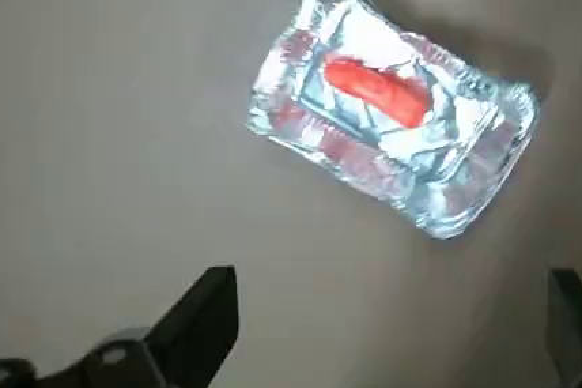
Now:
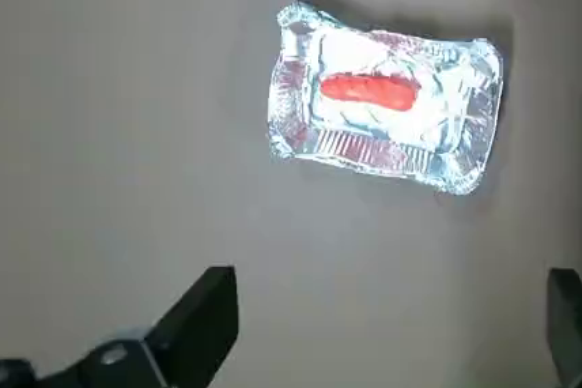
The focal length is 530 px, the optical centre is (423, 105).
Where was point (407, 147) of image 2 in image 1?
[395, 163]
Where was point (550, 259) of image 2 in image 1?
[495, 319]
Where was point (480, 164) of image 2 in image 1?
[471, 211]
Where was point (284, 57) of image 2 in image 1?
[297, 24]
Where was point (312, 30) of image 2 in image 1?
[337, 1]
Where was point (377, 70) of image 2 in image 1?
[393, 69]
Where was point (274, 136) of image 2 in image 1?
[254, 107]
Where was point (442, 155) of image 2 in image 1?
[430, 185]
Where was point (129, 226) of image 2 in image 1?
[41, 141]
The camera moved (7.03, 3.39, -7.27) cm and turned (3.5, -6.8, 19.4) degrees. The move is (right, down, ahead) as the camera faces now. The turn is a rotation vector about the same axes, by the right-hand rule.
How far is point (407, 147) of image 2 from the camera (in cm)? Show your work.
Match in image 1: (395, 163)
Lens distortion: small
Corrected for the turn = (395, 163) rotated by (-3.5, 6.8, -19.4) degrees = (483, 191)
Shift in x = 483 - 407 = 76 px
Pixels from centre = 483 - 423 = 60 px
Depth = (focal length × move right - pixels from centre × move ahead) / shift = (530 × 7.03 - 60 × (-7.27)) / 76 = (3725.9 - (-436.2)) / 76 = 4162.1 / 76 = 54.8 cm
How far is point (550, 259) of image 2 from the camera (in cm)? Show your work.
Match in image 1: (495, 319)
Lens distortion: small
Corrected for the turn = (495, 319) rotated by (-3.5, 6.8, -19.4) degrees = (639, 315)
Shift in x = 639 - 550 = 89 px
Pixels from centre = 639 - 423 = 216 px
Depth = (focal length × move right - pixels from centre × move ahead) / shift = (530 × 7.03 - 216 × (-7.27)) / 89 = (3725.9 - (-1570.32)) / 89 = 5296.22 / 89 = 59.5 cm
